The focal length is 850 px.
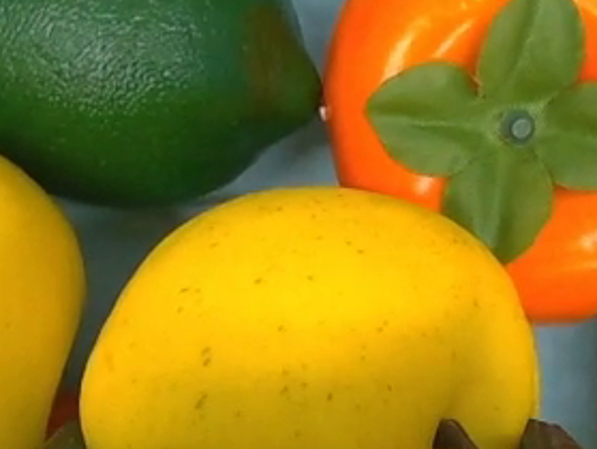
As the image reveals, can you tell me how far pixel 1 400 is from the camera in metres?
0.135

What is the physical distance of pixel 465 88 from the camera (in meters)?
0.158

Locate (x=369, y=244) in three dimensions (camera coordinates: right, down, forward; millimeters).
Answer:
(10, 3, 118)

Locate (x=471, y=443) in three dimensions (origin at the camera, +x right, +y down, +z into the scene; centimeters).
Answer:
(2.3, 3.0, 11.0)

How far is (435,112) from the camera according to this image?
6.26 inches

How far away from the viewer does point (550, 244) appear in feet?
0.518

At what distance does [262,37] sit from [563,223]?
0.067 m

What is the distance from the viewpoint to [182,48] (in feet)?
0.520

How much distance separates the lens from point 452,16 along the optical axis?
159mm

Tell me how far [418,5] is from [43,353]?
91 millimetres

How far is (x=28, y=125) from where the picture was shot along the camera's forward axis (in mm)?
163

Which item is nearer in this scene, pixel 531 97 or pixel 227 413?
pixel 227 413

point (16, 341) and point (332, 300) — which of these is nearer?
point (332, 300)

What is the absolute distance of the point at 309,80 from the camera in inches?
6.98

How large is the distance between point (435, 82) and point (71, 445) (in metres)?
0.090

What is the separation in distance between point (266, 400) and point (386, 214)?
3.3 centimetres

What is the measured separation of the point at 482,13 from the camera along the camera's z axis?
158 mm

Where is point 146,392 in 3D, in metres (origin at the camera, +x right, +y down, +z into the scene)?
(-0.020, 0.023, 0.113)
